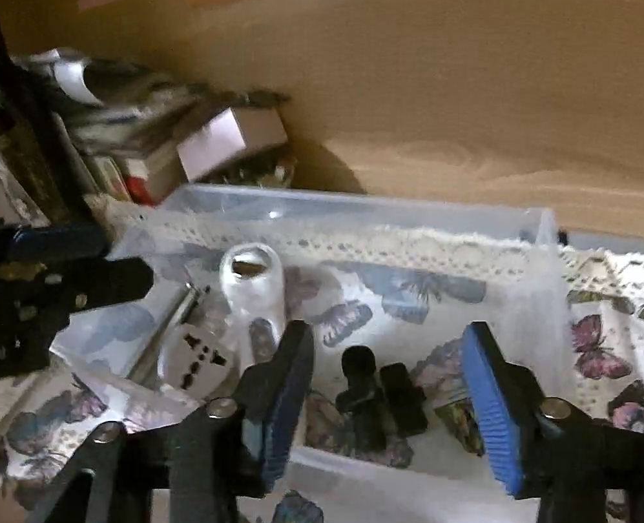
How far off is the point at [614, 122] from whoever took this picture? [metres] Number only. 0.231
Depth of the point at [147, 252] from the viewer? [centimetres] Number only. 33.2
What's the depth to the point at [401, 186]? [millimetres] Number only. 350
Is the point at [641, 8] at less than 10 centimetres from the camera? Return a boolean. False
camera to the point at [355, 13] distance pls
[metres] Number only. 0.264
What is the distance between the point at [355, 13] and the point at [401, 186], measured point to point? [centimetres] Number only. 15.9
